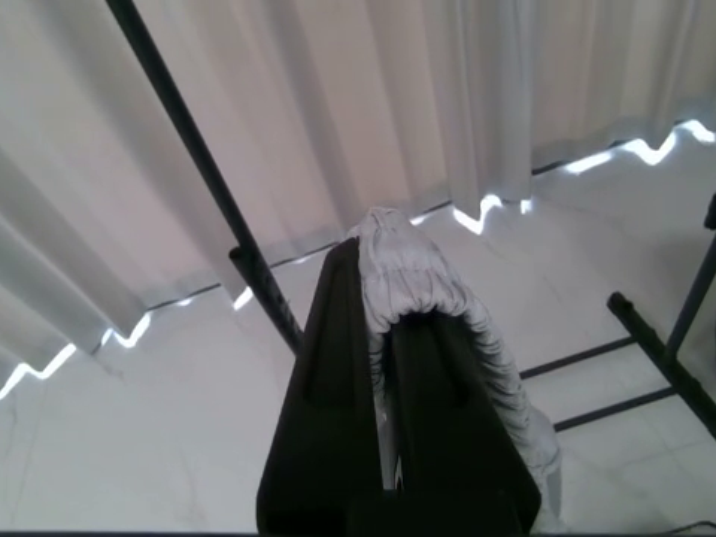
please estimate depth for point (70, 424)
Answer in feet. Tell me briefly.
About 4.8 feet.
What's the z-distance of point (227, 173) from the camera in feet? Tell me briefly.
Around 4.5 feet.
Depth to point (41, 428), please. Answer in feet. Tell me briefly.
Approximately 4.8 feet.
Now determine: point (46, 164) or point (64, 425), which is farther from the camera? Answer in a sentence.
The farther one is point (64, 425).
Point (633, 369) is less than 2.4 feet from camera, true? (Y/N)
N.
